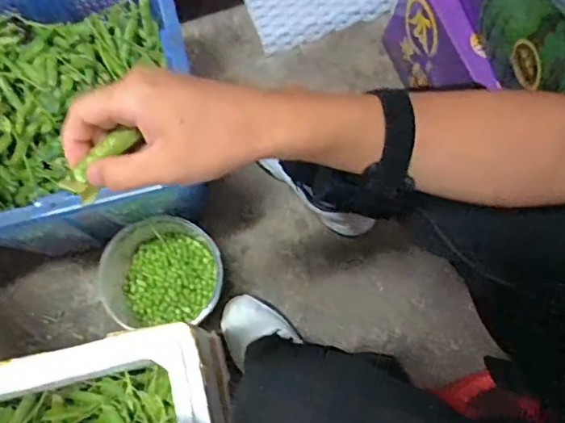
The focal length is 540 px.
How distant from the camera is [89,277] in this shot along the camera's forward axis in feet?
3.006

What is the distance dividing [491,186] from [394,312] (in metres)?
0.575

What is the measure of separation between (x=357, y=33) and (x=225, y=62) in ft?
0.876

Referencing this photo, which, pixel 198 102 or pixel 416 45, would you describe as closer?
pixel 198 102

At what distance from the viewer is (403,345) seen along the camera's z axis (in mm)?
904

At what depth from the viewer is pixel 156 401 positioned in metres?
0.720

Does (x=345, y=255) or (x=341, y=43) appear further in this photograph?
(x=341, y=43)

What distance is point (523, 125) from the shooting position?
0.368m

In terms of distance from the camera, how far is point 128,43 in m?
0.816

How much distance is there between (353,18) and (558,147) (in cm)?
77.7

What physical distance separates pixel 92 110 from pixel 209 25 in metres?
0.779

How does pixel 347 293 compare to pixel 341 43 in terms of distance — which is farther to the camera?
pixel 341 43

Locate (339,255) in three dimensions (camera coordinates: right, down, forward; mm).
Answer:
(102, 79, 960)

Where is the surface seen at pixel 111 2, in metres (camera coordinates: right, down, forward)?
(-0.261, -0.319, 0.819)

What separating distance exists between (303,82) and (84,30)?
0.423 meters

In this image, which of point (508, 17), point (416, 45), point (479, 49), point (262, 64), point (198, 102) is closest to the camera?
point (198, 102)

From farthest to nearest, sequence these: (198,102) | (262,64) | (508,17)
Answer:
(262,64), (508,17), (198,102)

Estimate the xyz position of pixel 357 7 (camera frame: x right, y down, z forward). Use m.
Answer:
(0.147, -0.401, 1.056)

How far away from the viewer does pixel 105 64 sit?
806 mm

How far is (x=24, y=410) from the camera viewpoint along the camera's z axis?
2.428 ft

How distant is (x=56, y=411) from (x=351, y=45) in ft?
2.674

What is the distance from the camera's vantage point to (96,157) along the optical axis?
1.117 feet

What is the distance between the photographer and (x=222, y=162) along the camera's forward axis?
0.328m
